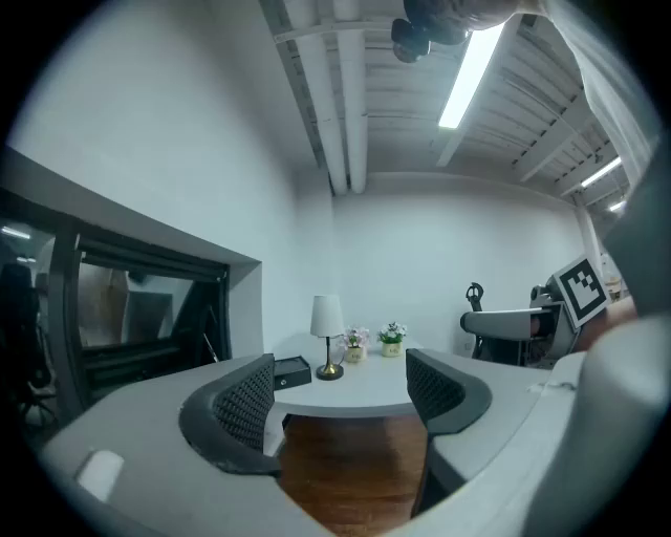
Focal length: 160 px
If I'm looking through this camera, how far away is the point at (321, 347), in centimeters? 100.5 cm
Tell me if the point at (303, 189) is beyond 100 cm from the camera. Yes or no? Yes
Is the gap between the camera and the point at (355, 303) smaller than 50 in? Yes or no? No
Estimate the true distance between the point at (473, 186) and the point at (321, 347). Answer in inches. 107.9 in
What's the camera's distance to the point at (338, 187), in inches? 67.0 in
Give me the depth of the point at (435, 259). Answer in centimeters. 160.8 cm
